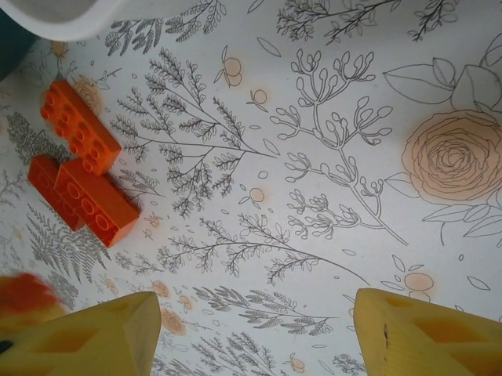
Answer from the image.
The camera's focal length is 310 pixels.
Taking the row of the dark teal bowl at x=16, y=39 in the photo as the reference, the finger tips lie below it.
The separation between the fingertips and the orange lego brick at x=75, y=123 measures 0.189 m.
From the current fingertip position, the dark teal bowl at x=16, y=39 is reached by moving 0.146 m left, 0.076 m up and 0.140 m forward.
